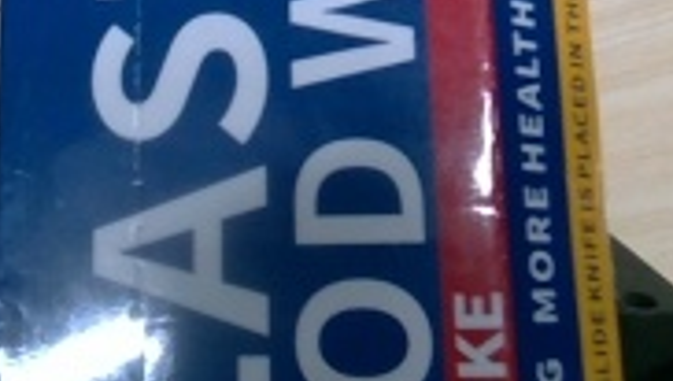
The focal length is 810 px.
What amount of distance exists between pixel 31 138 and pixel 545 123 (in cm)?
4.5

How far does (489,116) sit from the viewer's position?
7.2 cm

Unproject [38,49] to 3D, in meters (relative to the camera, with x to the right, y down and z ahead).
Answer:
(-0.027, -0.013, 0.069)

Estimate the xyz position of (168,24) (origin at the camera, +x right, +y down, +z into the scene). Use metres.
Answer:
(-0.015, -0.015, 0.070)

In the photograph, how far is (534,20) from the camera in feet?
0.241

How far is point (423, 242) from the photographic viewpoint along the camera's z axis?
0.070 m

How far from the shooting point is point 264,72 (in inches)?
2.76

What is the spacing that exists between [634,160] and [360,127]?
0.242 m

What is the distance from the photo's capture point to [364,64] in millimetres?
71

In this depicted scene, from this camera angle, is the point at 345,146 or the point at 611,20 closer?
the point at 345,146

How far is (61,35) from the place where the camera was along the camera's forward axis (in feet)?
0.226

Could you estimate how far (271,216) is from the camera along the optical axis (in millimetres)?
69

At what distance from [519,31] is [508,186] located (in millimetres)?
14

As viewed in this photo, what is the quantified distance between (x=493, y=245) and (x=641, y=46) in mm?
245

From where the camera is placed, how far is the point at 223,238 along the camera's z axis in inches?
2.68

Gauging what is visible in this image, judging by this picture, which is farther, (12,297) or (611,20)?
(611,20)

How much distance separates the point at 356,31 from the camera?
71 mm

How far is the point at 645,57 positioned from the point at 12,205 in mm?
265

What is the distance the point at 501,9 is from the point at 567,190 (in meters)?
0.017

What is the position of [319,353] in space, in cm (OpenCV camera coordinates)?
(-0.2, 1.3, 6.8)
